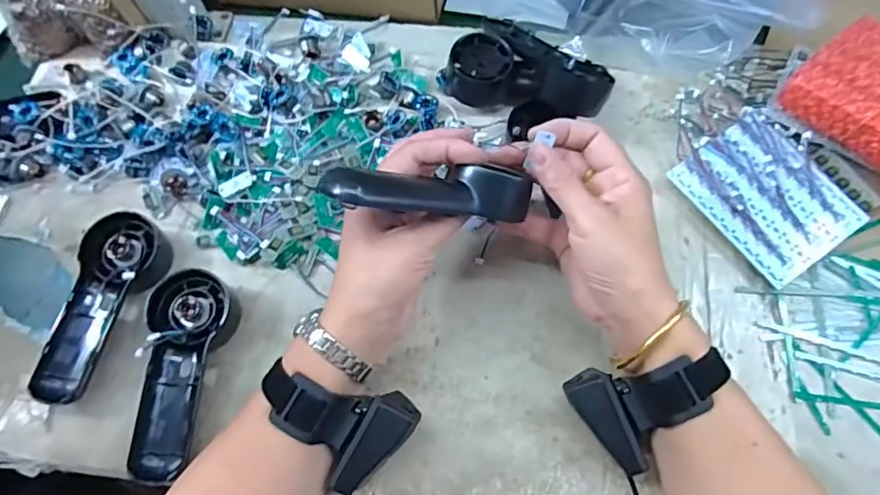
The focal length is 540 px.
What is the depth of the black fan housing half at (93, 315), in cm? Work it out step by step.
Edges: (150, 220), (29, 394)
Actual size ≈ 16.6 cm
Size in pixels = √((150 − 29)² + (394 − 220)²) = 212 px
Depth = focal length × actual size ÷ size in pixels = 540 × 16.6 ÷ 212 = 42.3 cm
